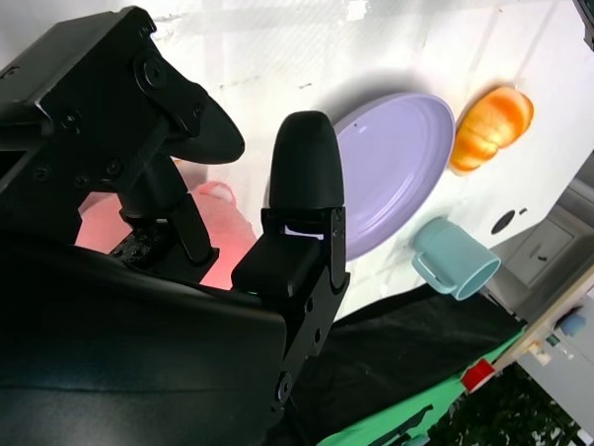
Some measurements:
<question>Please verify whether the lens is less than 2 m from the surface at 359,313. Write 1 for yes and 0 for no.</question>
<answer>1</answer>
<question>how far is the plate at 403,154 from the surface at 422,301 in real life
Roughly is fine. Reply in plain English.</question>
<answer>Around 0.77 m.</answer>
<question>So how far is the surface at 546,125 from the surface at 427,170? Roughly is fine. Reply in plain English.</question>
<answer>Looks like 0.25 m.</answer>
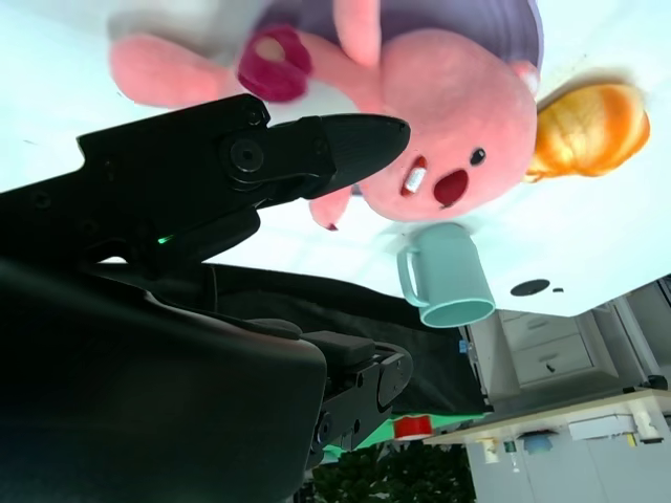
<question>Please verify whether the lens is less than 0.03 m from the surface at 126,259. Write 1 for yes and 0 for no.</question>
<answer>0</answer>
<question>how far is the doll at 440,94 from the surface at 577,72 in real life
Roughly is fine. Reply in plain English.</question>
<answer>Around 0.16 m.</answer>
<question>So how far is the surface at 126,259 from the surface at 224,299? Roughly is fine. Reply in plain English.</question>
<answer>Looks like 0.83 m.</answer>
